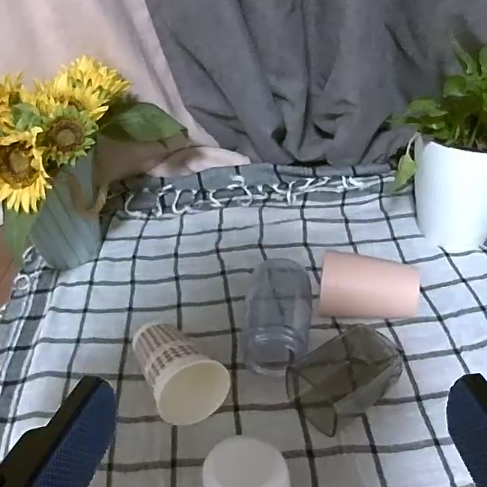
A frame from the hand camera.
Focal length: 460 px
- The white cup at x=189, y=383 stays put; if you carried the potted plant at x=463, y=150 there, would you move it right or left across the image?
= left
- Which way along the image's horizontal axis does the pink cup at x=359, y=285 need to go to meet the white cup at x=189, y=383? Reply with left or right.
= left
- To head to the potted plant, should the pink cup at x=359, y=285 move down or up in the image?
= up
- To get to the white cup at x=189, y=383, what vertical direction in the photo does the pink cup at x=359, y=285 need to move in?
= down
